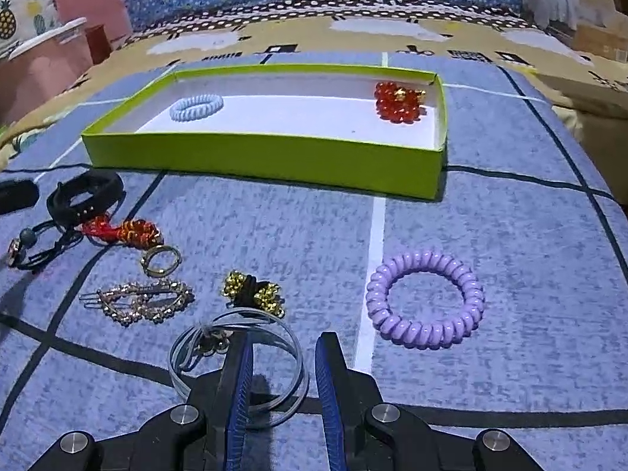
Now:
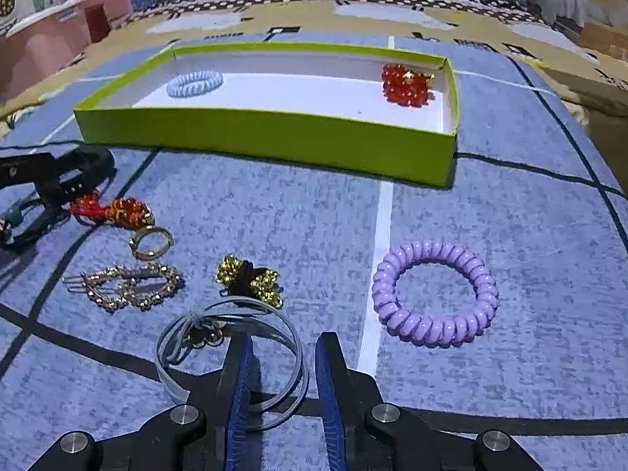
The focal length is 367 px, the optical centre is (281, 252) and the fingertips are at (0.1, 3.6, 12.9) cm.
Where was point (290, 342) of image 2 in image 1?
[291, 348]
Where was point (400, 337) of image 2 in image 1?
[392, 341]
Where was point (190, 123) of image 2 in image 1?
[193, 147]
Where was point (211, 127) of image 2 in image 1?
[213, 150]
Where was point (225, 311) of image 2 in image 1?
[231, 321]
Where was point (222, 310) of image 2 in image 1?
[229, 320]
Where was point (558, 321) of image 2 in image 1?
[544, 320]
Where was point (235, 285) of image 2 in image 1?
[240, 298]
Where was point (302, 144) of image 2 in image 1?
[299, 164]
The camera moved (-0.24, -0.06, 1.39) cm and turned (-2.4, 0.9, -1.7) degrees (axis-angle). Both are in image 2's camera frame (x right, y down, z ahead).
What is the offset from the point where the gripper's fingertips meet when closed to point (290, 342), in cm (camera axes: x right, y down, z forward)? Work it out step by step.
Same point in image 1: (291, 348)
Lens distortion: too large to triangulate
Depth: about 13.3 cm
Right of the camera = (x - centre x) * depth / focal length = (290 - 281) * 13.3 / 367 = 0.3 cm
Down from the camera = (y - centre y) * depth / focal length = (342 - 252) * 13.3 / 367 = 3.3 cm
From the fingertips = (right, down, depth) - fingertips = (0.3, 3.3, 13.3) - (0.1, 3.6, 12.9) = (0.2, -0.3, 0.4) cm
If I closed now, would that point be between the fingertips? yes
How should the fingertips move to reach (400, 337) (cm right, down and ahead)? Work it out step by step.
Same point in image 1: (392, 341)
Lens distortion: small
Corrected for the turn = (392, 341) rotated by (2.4, -0.9, 1.7) degrees = (382, 328)
Parallax in x = 382 - 400 = -18 px
Pixels from centre = 382 - 281 = 101 px
Depth = (focal length * move right - pixels from centre * move ahead) / parallax = (367 * (-0.24) - 101 * 1.39) / (-18) = (-88.08 - 140.39) / (-18) = -228.47 / (-18) = 12.7 cm
Right of the camera: about 4.4 cm
Down from the camera: about 3.1 cm
From the fingertips = (right, down, depth) - fingertips = (4.4, 3.1, 12.7) - (0.1, 3.6, 12.9) = (4.3, -0.5, -0.2) cm
If I closed now, would that point be between the fingertips? maybe
